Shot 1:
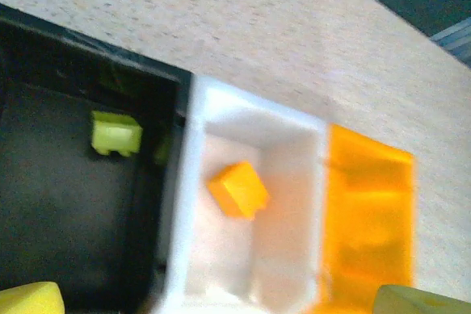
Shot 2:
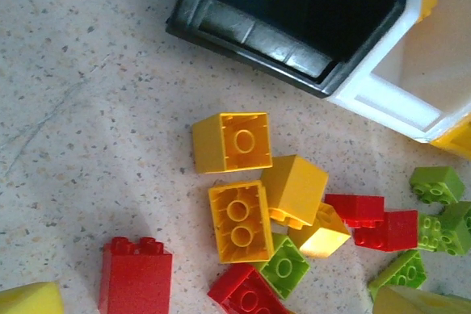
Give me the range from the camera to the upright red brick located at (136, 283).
15.8 centimetres from the camera.
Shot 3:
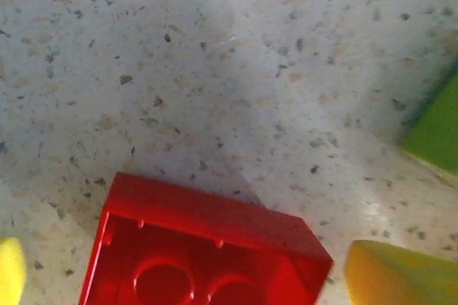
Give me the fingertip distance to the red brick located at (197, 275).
Roughly 1.4 centimetres.
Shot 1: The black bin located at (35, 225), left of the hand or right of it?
Easy: left.
